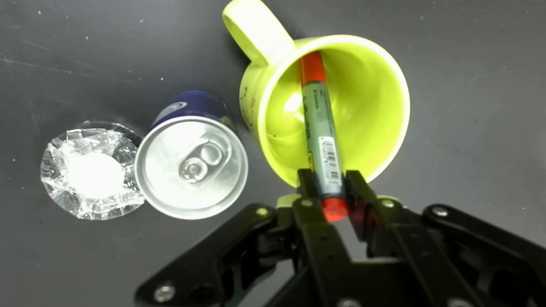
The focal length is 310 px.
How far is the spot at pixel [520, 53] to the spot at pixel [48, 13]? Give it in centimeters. 38.4 cm.
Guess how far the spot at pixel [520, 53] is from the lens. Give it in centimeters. 29.0 cm.
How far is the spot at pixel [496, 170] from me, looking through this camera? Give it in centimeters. 32.9 cm.
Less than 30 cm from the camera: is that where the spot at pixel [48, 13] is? Yes.
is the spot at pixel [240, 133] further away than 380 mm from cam No.
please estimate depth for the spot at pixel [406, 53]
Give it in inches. 10.5 in.
